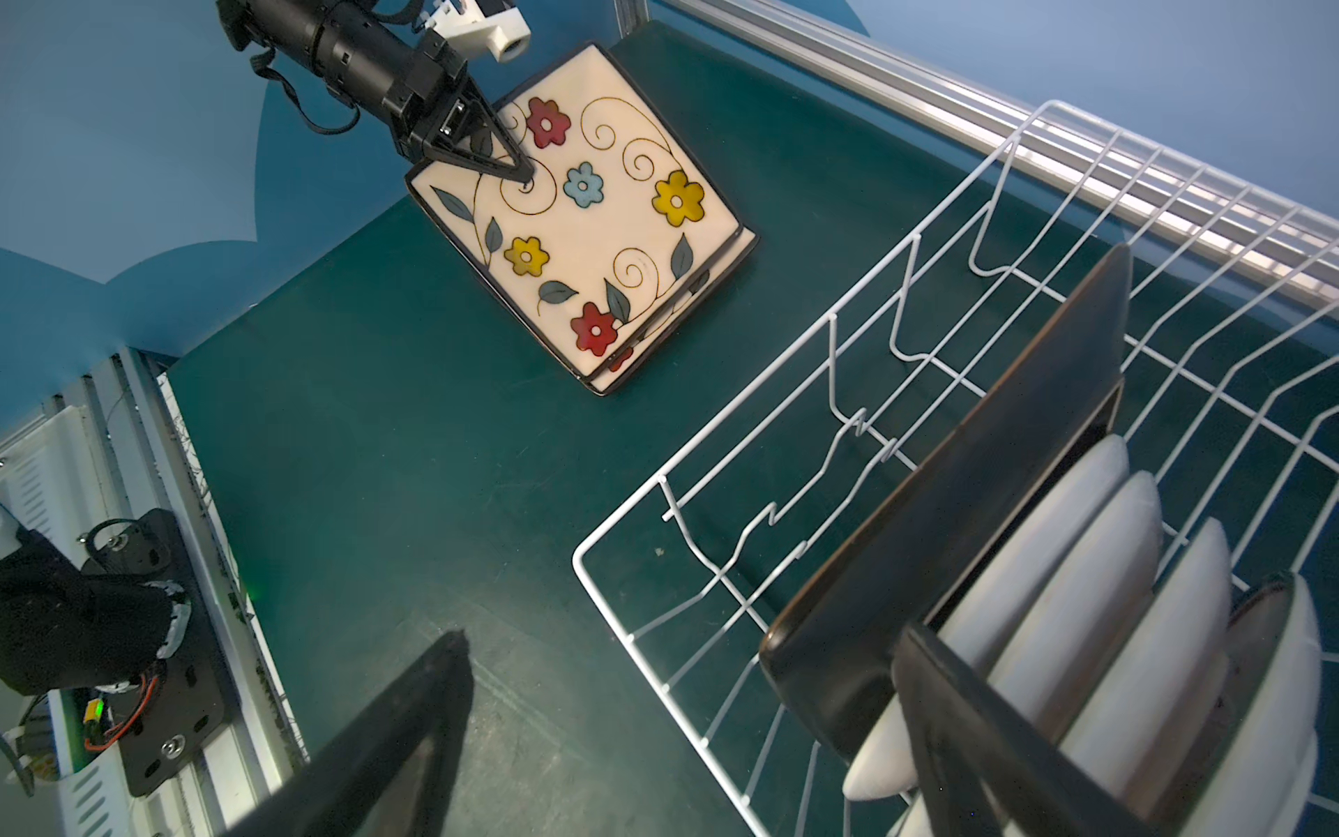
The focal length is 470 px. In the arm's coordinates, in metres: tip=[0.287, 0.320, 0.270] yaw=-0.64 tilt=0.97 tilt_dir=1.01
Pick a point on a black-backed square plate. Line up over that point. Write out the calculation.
Black-backed square plate: pixel (978, 508)
Where the gripper would land: (711, 649)
Gap right in the image ~ 0.096 m
Gap up in the image ~ 0.038 m
Image right, in the arm's axes = (cos(yaw), sin(yaw)) = (cos(-0.64), sin(-0.64)) = (0.802, -0.597)
Image up, in the arm's axes = (-sin(yaw), cos(yaw)) = (0.597, 0.802)
Move = gap right * image right + gap up * image up = 0.096 * (0.802, -0.597) + 0.038 * (0.597, 0.802) = (0.100, -0.027) m
New position = tip + move = (0.287, 0.320) + (0.100, -0.027) = (0.387, 0.293) m
Length of the move = sqrt(0.100**2 + (-0.027)**2) = 0.104 m
Lined up already (within 0.02 m)? 0.104 >= 0.02, so no
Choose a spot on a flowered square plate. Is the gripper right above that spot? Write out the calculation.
Flowered square plate: pixel (602, 217)
Where the gripper would land: (711, 649)
Gap right in the image ~ -0.082 m
Gap up in the image ~ 0.318 m
Image right, in the arm's axes = (cos(yaw), sin(yaw)) = (cos(-0.64), sin(-0.64)) = (0.802, -0.597)
Image up, in the arm's axes = (-sin(yaw), cos(yaw)) = (0.597, 0.802)
Move = gap right * image right + gap up * image up = -0.082 * (0.802, -0.597) + 0.318 * (0.597, 0.802) = (0.124, 0.304) m
New position = tip + move = (0.287, 0.320) + (0.124, 0.304) = (0.411, 0.624) m
Length of the move = sqrt(0.124**2 + 0.304**2) = 0.328 m
Lined up (within 0.02 m)? 0.328 >= 0.02, so no
